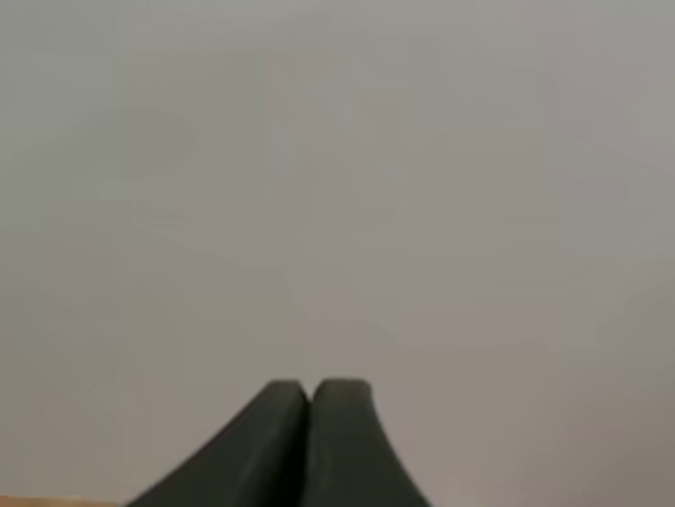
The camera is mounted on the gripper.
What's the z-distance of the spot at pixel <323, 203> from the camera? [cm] approx. 47.6 centimeters
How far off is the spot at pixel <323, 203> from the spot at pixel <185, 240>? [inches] approx. 3.0 inches
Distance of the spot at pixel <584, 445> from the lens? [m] approx. 0.567 meters
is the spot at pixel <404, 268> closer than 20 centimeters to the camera no
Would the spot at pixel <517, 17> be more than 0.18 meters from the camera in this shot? yes
